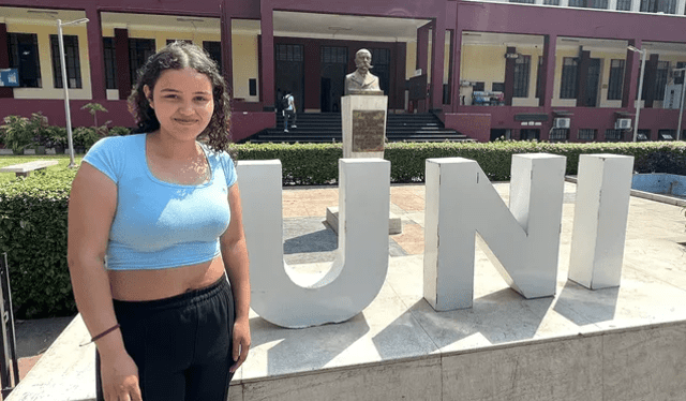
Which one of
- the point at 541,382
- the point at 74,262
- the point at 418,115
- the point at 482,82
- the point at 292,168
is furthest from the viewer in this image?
the point at 482,82

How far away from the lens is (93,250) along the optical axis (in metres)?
1.42

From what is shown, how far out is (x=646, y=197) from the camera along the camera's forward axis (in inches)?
369

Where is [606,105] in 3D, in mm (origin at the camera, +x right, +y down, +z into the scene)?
(15686, -5655, 26484)

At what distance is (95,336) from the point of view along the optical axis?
144cm

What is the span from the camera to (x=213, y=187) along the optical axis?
169cm

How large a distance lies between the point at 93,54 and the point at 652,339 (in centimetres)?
1896

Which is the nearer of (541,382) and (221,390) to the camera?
(221,390)

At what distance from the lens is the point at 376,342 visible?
118 inches

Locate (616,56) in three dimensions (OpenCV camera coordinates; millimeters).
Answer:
(15940, -8391, 25859)

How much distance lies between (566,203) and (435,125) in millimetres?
10045

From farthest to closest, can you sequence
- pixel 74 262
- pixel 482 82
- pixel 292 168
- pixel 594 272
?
pixel 482 82
pixel 292 168
pixel 594 272
pixel 74 262

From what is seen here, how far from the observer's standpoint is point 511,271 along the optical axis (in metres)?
3.59

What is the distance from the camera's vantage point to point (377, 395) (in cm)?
274

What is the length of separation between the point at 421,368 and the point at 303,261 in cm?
255

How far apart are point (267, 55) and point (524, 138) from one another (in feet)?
43.6

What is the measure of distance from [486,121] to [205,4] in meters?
12.1

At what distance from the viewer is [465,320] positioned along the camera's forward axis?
11.0 feet

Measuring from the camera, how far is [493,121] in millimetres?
21000

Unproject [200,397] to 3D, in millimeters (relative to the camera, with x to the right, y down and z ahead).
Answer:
(-543, 752, 1699)

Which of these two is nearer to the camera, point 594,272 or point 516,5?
point 594,272

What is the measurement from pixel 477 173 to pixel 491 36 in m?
22.1

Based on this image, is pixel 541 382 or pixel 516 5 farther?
pixel 516 5
